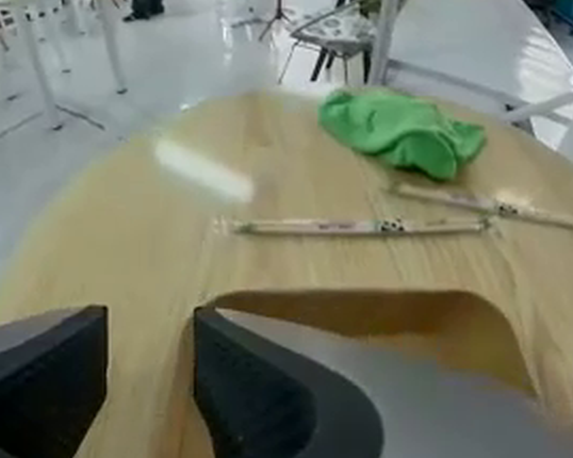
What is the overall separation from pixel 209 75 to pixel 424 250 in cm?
210.0

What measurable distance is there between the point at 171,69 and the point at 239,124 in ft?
6.86

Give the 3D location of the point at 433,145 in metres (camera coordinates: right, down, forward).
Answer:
(0.131, -0.066, 0.287)

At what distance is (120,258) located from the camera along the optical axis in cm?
21.3

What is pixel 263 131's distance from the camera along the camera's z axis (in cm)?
33.4

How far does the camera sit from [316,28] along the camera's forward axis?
1.28 metres

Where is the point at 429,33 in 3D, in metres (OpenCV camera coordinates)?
(0.481, -0.560, 0.915)

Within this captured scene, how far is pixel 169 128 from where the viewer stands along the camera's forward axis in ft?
1.06

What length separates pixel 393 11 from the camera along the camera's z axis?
64.4 cm

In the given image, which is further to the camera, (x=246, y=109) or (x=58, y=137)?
(x=58, y=137)

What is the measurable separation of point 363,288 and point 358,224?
0.05 meters

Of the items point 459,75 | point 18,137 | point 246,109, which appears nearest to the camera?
point 246,109

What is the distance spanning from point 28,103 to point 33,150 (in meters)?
0.64

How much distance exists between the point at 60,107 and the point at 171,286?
2031 mm

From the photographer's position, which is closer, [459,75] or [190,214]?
[190,214]

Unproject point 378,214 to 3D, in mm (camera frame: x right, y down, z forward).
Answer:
(72, -10, 268)

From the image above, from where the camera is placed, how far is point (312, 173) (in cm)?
29.5

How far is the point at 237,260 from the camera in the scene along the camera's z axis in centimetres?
22.6

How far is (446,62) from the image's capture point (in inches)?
30.45

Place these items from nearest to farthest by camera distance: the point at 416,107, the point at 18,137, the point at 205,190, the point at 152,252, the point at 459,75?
the point at 152,252 < the point at 205,190 < the point at 416,107 < the point at 459,75 < the point at 18,137

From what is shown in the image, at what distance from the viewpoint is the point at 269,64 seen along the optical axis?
7.094ft

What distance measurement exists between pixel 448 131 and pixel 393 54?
567 millimetres

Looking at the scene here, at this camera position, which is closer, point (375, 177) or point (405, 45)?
point (375, 177)
